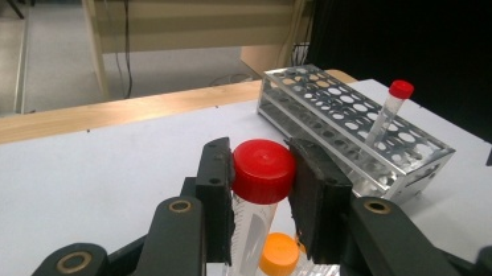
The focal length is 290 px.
Q1. Not the length, the width: how wide is the red cap @ column 263, row 161, in centimetres? Tell me briefly.
A1. Roughly 1.9 cm.

Q2. Guess how far the red cap @ column 263, row 161 is from the lens. Use centimetres. Tell me briefly.
A2. Close to 9.5 cm.

Q3. how far the orange cap @ column 279, row 254 from the red cap @ column 263, row 161
Use centimetres. Tell me briefly.
A3. Around 6.9 cm, point to point.

Q4. How far back from the lens is the orange cap @ column 279, row 254, in centimetres? Tell me briefly.
A4. 14.3 cm.

